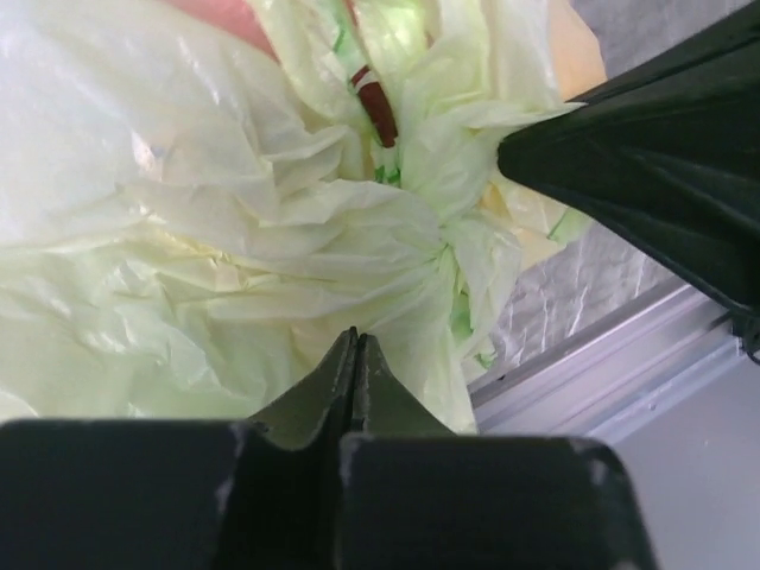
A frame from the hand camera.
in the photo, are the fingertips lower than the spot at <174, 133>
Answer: yes
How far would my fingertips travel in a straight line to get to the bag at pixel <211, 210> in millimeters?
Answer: 61 millimeters
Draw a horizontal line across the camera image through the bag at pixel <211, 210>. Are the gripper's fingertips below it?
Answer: yes
